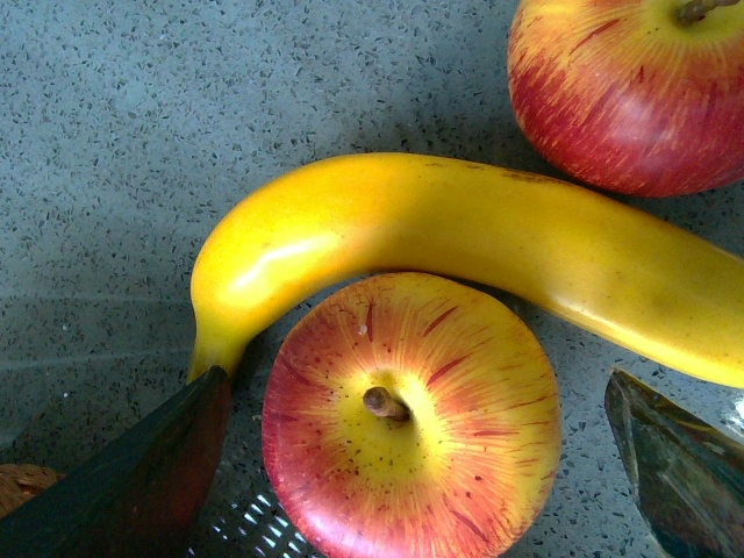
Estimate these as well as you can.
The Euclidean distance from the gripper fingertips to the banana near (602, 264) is 5.8 centimeters.
